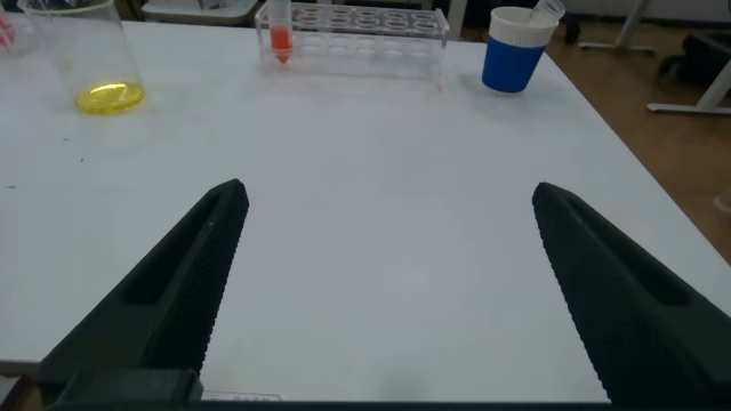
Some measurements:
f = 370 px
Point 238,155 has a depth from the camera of 14.5 inches.
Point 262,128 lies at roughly 16.1 inches from the camera.
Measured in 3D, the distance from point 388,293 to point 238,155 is 8.3 inches.
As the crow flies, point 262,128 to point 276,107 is 1.8 inches.
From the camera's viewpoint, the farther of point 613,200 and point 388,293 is point 613,200.
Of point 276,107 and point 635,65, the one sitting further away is point 635,65.
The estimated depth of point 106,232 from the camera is 11.4 inches.
